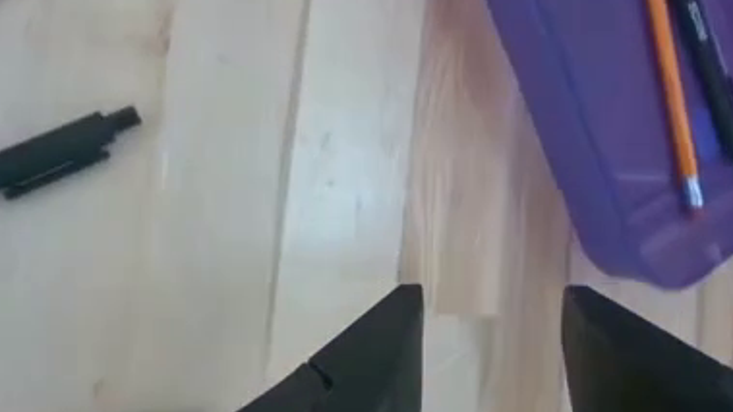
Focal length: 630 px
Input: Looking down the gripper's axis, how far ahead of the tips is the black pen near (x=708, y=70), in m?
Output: around 0.207 m
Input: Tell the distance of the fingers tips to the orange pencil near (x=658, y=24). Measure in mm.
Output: around 225 mm
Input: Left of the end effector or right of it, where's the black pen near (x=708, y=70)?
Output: right
